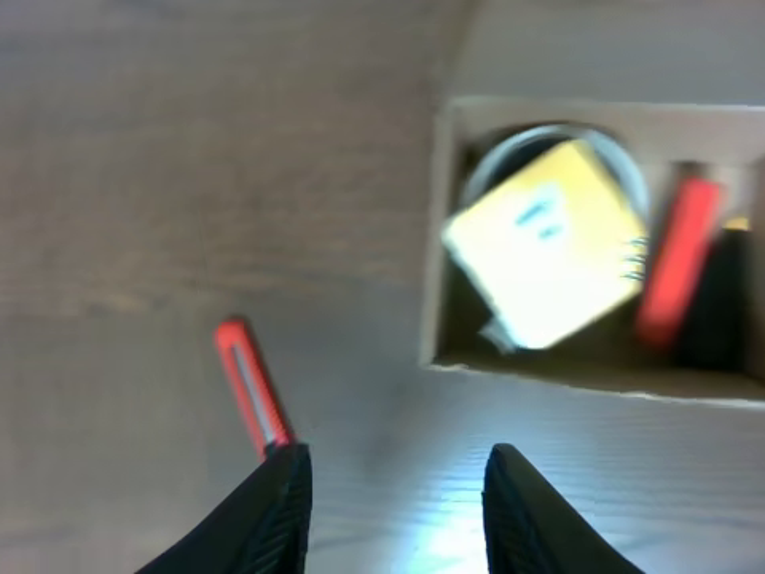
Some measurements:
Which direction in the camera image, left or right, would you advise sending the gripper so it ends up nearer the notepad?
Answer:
right
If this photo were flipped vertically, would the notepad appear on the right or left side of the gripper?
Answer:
right
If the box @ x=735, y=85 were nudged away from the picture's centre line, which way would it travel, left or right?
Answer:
right
